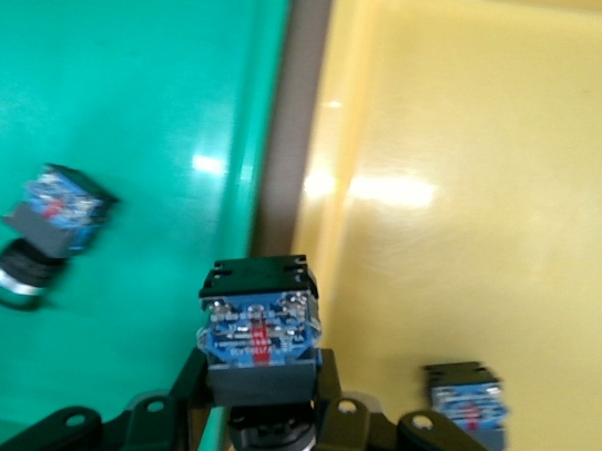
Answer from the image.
Measured point to point, the surface at (173,260) and the surface at (526,20) are 0.234 meters apart.
distance from the surface at (457,32) to the surface at (149,289) is roughly 0.223 meters
From the look of it, the surface at (526,20) is 0.228 meters from the camera.
The camera is separated from the surface at (542,74) by 0.230 meters.
The range from the camera to the surface at (149,289) is 0.246 meters.
Looking through the camera, the surface at (457,32) is about 0.230 meters away.
As the crow flies, the surface at (581,86) to the surface at (296,45) is 0.155 meters.
